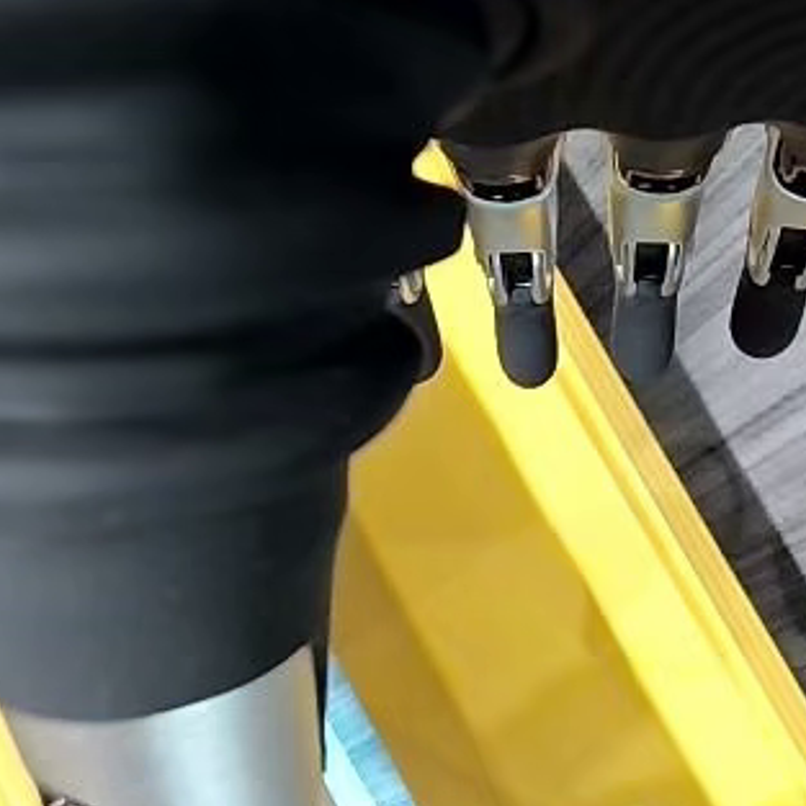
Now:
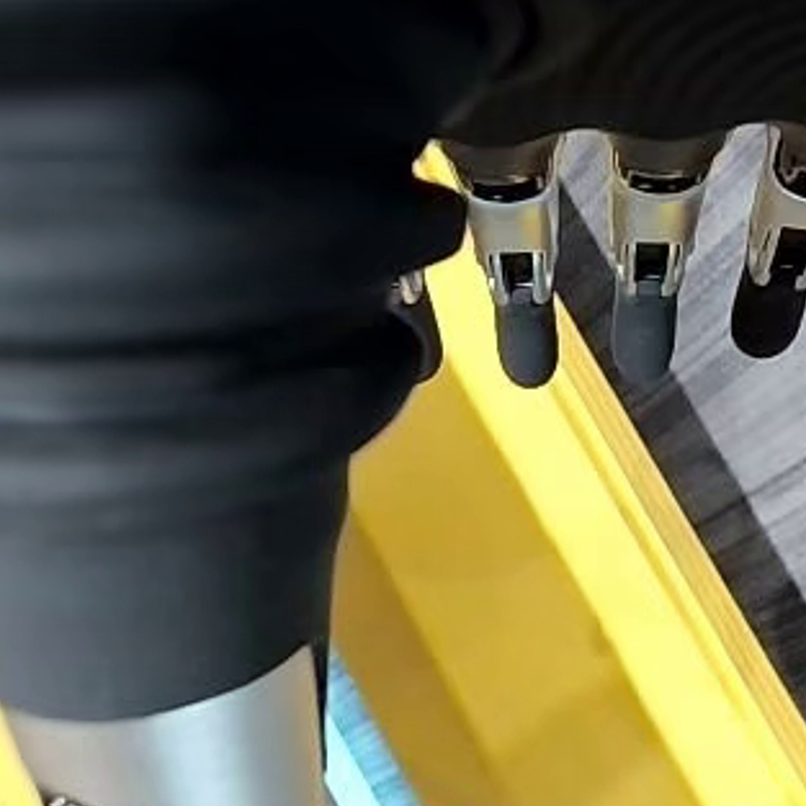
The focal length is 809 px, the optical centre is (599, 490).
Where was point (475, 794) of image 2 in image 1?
[448, 747]
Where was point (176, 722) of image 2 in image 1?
on the gripper
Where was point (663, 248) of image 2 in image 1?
on the gripper
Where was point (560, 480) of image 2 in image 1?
[530, 412]
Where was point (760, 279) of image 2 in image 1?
on the gripper
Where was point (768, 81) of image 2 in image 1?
on the gripper
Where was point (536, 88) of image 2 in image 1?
on the gripper
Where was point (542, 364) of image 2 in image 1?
on the gripper
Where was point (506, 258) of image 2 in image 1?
on the gripper
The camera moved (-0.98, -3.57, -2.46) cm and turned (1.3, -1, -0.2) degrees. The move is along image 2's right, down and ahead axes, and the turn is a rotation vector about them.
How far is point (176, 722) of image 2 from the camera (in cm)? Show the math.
Same point in image 1: it moves with the camera, so can't triangulate
Estimated depth ≈ 6.1 cm
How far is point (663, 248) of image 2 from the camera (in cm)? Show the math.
Same point in image 1: it moves with the camera, so can't triangulate
Estimated depth ≈ 16.1 cm
